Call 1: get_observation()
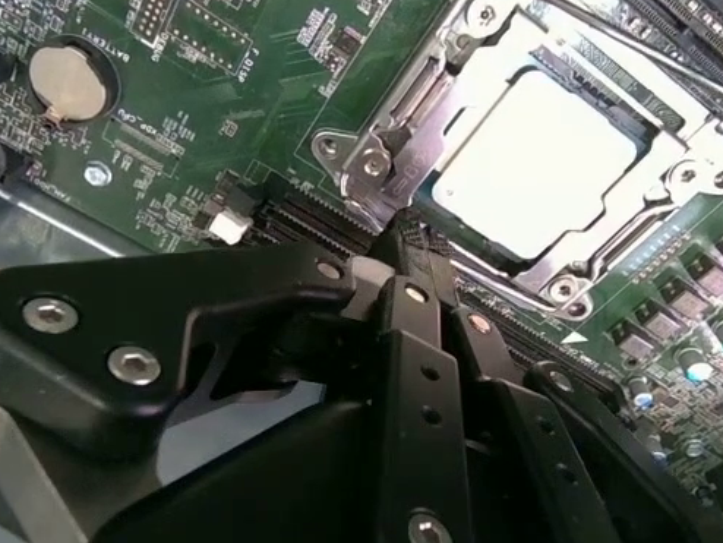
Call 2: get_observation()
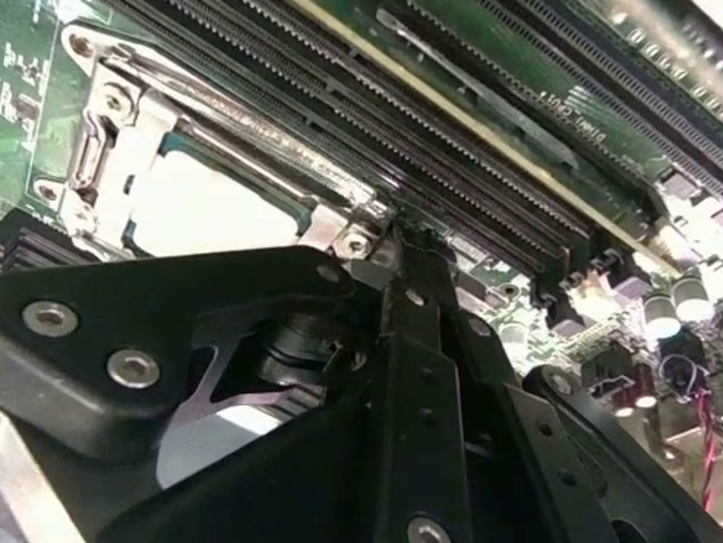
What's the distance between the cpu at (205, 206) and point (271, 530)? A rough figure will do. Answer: 109 mm
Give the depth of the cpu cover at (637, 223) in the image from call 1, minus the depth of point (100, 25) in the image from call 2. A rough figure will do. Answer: 28 mm
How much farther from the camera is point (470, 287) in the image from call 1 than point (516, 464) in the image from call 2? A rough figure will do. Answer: 101 mm
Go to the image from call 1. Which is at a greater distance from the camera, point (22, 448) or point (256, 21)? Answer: point (256, 21)
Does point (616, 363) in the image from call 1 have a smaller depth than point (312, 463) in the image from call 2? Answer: no
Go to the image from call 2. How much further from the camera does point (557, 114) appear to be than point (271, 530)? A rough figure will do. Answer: 64 mm
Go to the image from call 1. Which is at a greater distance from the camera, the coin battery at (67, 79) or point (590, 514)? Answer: the coin battery at (67, 79)
